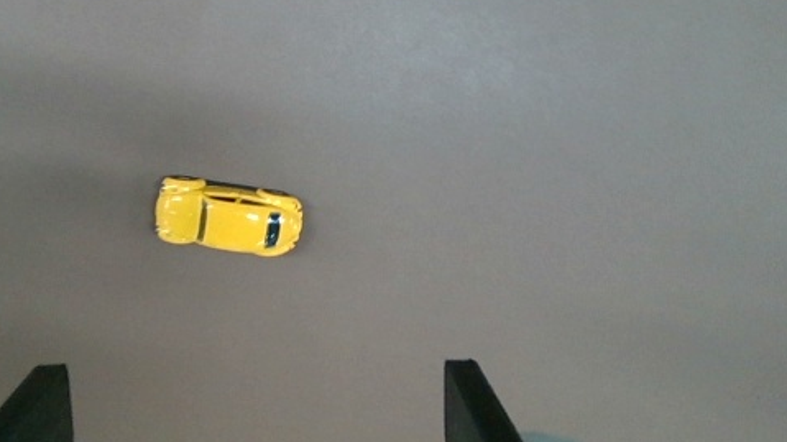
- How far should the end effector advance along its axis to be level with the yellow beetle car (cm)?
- about 26.8 cm
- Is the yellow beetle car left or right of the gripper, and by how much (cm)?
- 3.4 cm to the left
